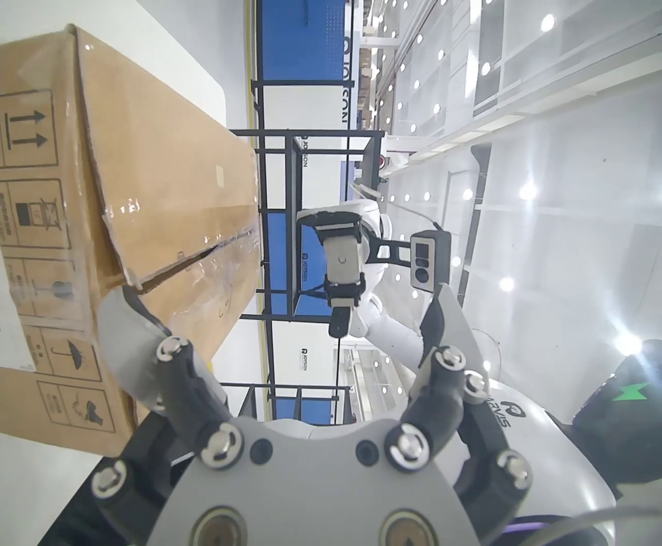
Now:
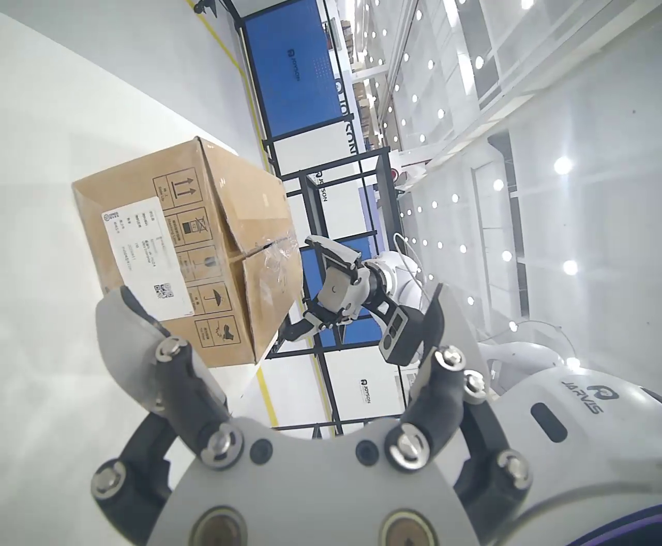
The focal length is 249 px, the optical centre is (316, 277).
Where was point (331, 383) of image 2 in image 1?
[273, 349]
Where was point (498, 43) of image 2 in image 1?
[508, 56]
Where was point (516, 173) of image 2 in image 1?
[486, 187]
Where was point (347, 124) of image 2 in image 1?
[345, 90]
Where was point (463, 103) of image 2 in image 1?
[459, 104]
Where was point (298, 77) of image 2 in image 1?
[305, 22]
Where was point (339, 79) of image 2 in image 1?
[348, 39]
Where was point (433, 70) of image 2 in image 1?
[442, 61]
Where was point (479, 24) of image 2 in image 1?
[497, 29]
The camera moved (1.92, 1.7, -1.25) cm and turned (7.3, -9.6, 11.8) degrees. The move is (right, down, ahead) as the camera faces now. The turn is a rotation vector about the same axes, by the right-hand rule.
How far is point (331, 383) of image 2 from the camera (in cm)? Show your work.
Same point in image 1: (273, 349)
Lens distortion: small
Corrected for the turn = (273, 349) rotated by (-7.3, 9.6, -11.8) degrees = (333, 387)
Disparity in y = 387 - 383 = 4 px, too small to triangulate
Depth by eye ≈ 349.2 cm
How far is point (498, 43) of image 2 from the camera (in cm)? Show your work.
Same point in image 1: (508, 56)
Lens distortion: too large to triangulate
Depth by eye ≈ 330.8 cm
